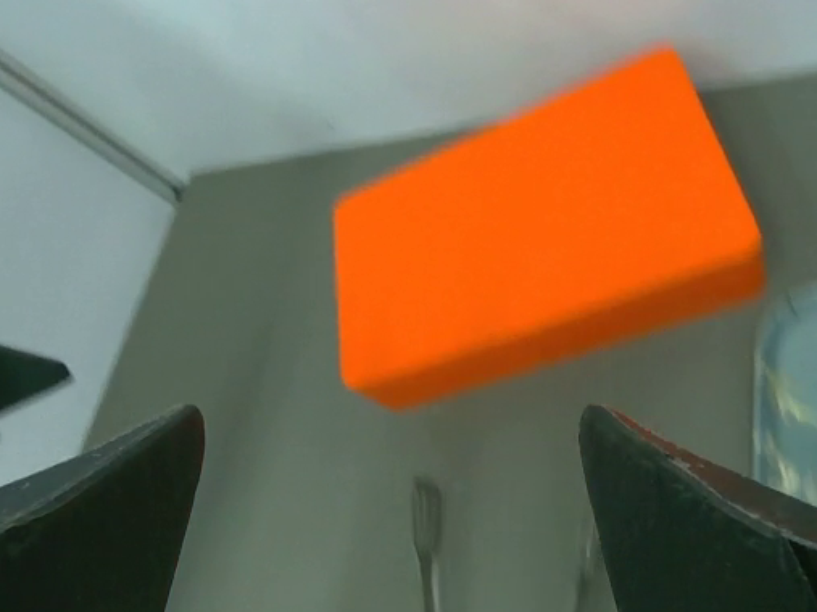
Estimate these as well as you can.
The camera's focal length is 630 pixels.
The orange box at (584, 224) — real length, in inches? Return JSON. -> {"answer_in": 12.5}
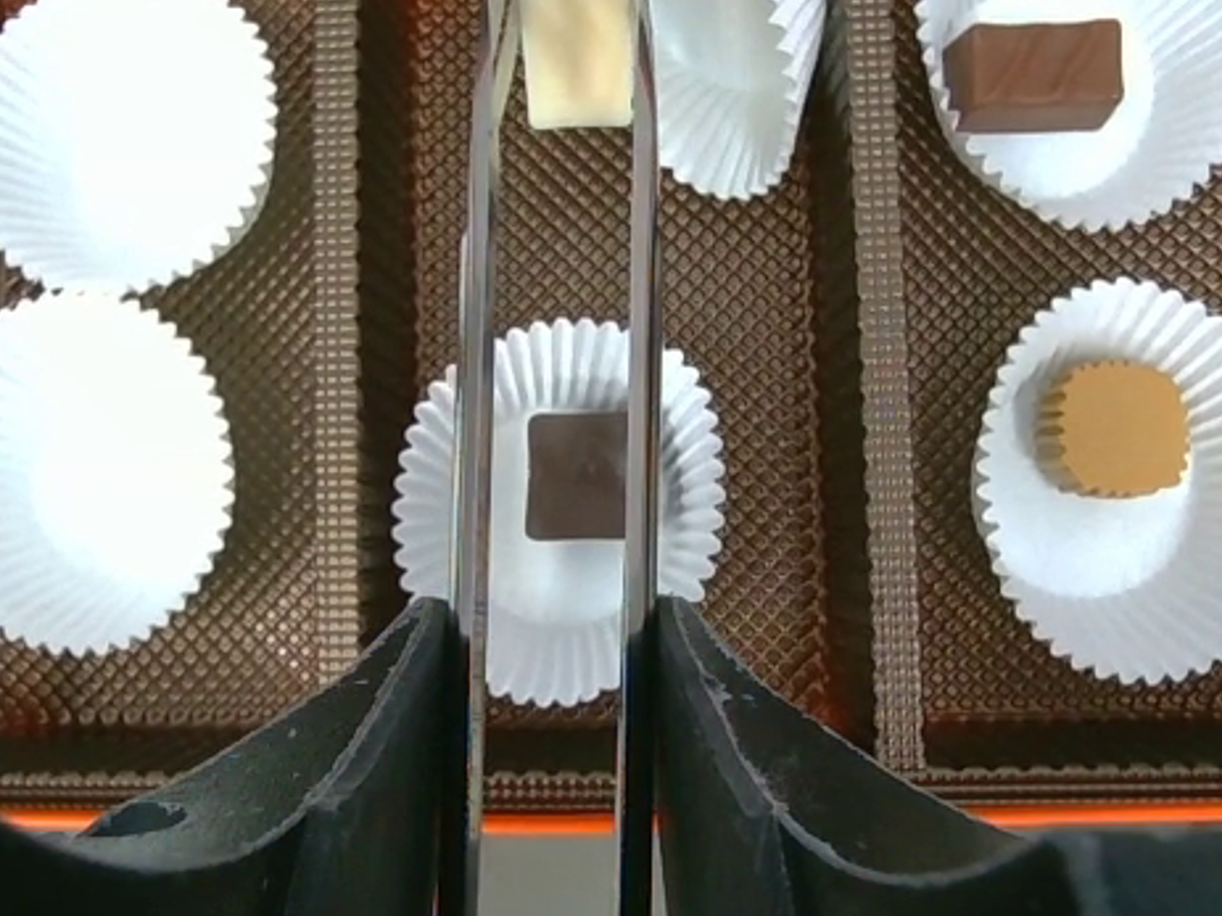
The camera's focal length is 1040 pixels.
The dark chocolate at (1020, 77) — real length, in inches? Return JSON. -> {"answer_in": 1.4}
